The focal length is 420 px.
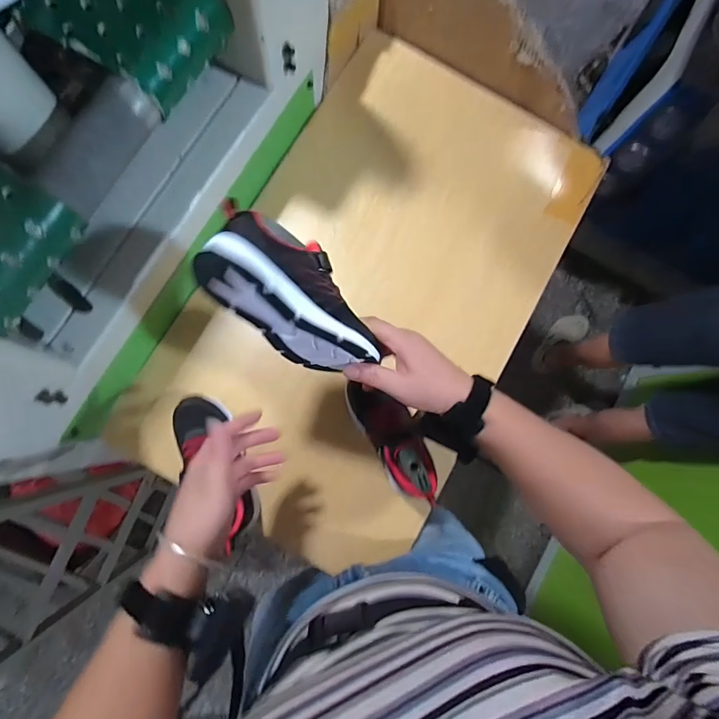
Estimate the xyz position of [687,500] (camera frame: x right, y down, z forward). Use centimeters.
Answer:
(77.3, 33.1, 98.1)

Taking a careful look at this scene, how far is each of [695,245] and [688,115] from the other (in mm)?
364

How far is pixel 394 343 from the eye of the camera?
42.1 centimetres

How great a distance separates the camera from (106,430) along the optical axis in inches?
23.58

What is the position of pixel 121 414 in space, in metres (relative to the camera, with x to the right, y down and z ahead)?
(-0.348, 0.081, 0.609)

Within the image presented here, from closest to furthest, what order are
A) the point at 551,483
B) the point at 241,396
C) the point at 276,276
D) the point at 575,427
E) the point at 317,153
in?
the point at 276,276 → the point at 551,483 → the point at 241,396 → the point at 317,153 → the point at 575,427

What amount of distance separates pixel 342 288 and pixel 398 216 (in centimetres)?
15.3

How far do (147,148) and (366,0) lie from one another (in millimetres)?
496

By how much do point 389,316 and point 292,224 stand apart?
21.2 centimetres

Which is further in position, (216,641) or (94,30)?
(94,30)

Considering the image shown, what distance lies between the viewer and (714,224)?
104.9 cm

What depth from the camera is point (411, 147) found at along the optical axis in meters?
0.691

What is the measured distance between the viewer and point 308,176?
2.223 ft

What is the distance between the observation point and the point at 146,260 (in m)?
0.513

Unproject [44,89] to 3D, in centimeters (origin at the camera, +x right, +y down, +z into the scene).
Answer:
(-35.8, -30.7, 47.4)

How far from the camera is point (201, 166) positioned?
0.535m

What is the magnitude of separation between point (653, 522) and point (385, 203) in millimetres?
557

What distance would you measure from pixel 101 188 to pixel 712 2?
1.224 metres

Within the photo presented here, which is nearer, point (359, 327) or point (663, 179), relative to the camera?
point (359, 327)

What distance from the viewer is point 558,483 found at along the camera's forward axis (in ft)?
1.274

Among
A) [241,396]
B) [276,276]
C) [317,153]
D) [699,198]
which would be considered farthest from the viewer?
[699,198]

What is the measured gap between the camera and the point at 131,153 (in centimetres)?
44.0

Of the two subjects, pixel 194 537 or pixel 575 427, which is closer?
pixel 194 537
